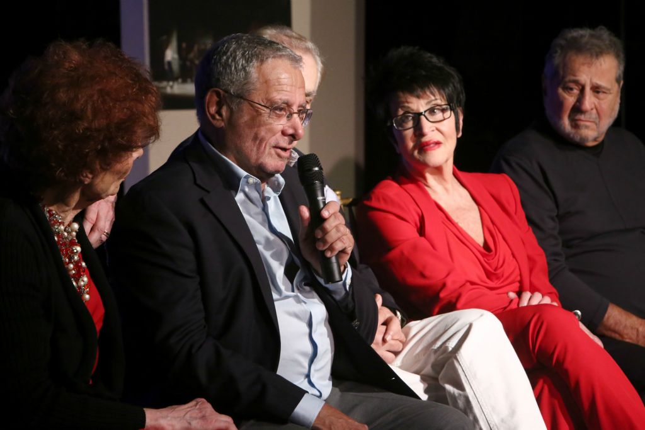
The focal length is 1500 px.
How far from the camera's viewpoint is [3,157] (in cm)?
318

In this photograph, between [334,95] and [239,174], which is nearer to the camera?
[239,174]

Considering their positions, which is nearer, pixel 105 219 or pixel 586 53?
pixel 105 219

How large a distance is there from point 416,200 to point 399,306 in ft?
1.29

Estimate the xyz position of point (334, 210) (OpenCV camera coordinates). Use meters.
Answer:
(0.03, -0.01, 3.86)

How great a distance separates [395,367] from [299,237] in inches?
25.0

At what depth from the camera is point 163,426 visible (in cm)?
329

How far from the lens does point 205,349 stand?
3680mm

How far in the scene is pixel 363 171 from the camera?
8.04m

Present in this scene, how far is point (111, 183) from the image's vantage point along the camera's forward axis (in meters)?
3.42

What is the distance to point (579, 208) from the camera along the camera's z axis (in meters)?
6.40

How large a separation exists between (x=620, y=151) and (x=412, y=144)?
65.2 inches

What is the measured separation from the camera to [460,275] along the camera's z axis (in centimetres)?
522

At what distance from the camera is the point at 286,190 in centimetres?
441

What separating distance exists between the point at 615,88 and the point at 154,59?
214 cm

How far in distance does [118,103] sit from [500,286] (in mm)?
2453

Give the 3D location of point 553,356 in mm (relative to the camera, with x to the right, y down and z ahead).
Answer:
(718, 441, 4672)

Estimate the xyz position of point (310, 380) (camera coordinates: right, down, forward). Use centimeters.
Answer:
(-3, 44, 402)

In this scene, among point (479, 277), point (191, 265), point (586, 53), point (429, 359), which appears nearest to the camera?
point (191, 265)

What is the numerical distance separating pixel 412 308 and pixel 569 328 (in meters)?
0.87

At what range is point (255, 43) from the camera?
4051 millimetres

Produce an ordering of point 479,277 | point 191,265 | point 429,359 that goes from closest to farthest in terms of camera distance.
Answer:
point 191,265, point 429,359, point 479,277

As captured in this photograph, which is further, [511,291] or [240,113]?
[511,291]
